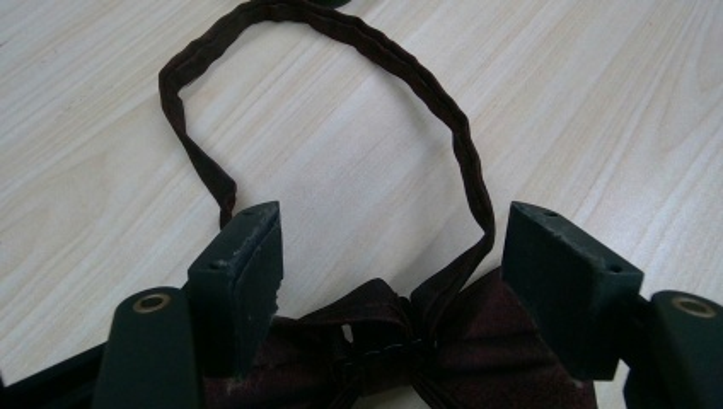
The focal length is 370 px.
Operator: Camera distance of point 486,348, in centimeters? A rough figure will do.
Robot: 12
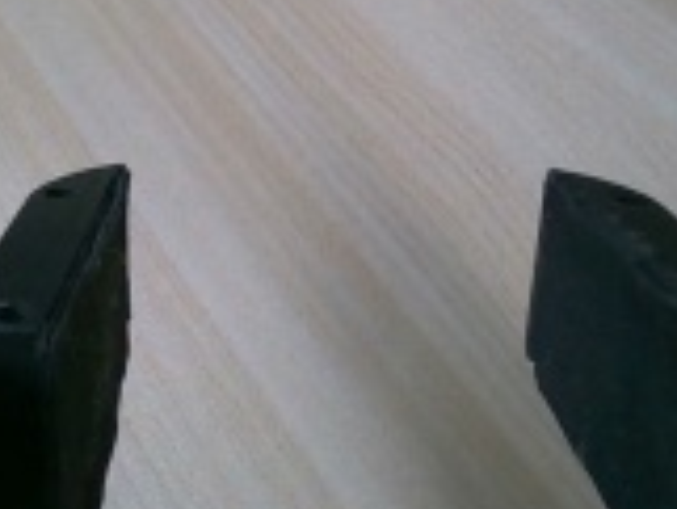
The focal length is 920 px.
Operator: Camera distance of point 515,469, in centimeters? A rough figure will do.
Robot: 15
